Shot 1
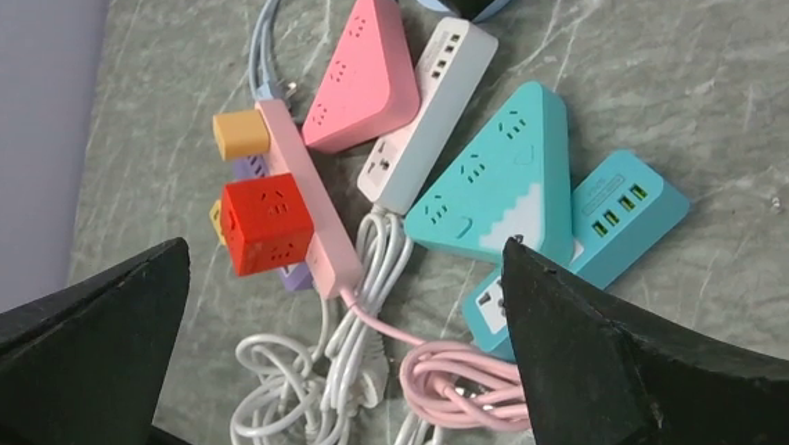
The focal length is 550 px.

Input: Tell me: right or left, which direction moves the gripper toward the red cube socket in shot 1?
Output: left
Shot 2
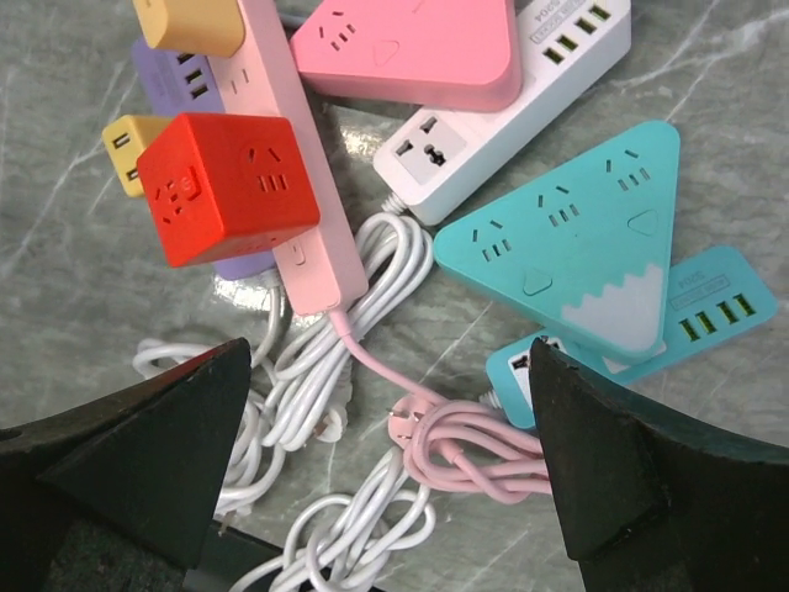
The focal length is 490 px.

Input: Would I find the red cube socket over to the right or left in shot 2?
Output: left
